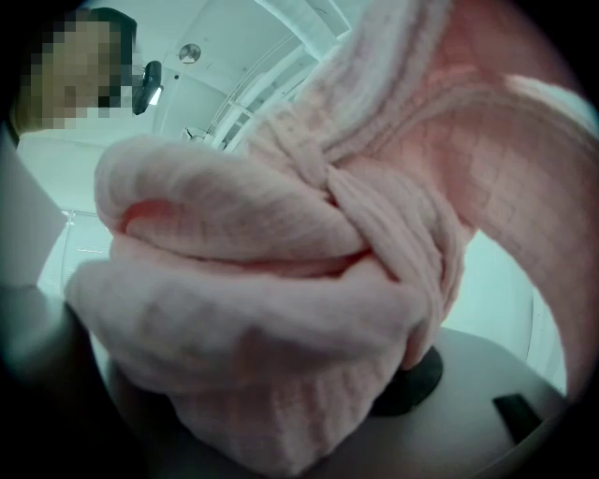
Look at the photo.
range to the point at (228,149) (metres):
1.39
